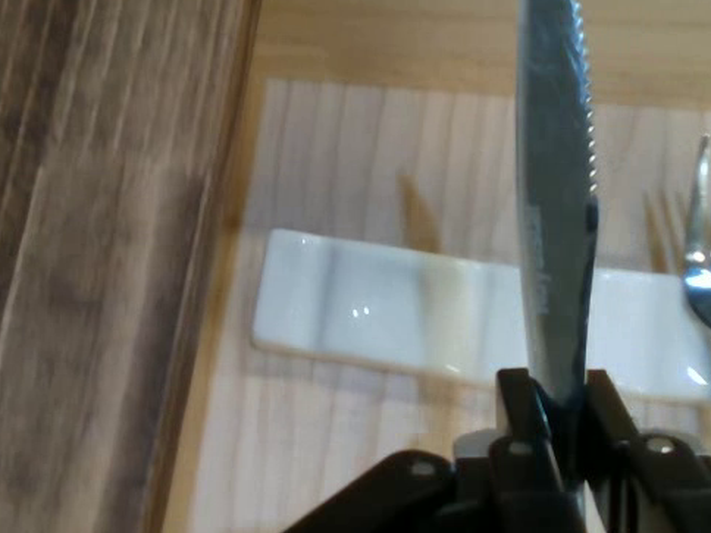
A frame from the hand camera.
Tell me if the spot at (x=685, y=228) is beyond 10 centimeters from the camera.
Yes.
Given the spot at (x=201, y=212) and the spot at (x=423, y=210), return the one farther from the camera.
The spot at (x=423, y=210).
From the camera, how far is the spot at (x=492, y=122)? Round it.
About 36 centimeters.
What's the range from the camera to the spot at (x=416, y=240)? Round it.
About 35 centimeters.
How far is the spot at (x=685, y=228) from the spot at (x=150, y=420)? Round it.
About 19 centimeters.
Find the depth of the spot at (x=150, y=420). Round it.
About 23 centimeters.
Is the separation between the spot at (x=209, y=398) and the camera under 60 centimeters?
Yes.
